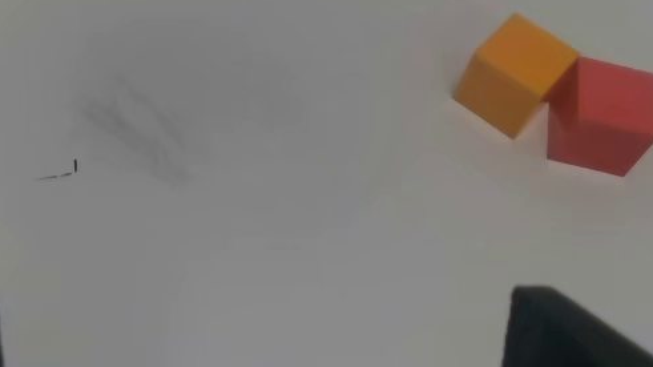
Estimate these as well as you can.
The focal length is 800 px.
Q1. would 12 centimetres of forward travel leave the gripper short of the red cube at (x=601, y=119)
A1. yes

Q2. How much farther forward along the gripper's pointing direction is the orange block at (x=516, y=68) than the fingertips? No need to be exact. Don't use digits.
A2. twenty-six centimetres

Q3. how far left or right do the fingers have to go to be in line with the orange block at (x=516, y=68)
No need to be exact. Don't use digits.
A3. right by thirteen centimetres

Q4. How far should the hand move laterally to line up with the red cube at (x=601, y=119)? No need to be exact. Don't use digits.
A4. right by seventeen centimetres

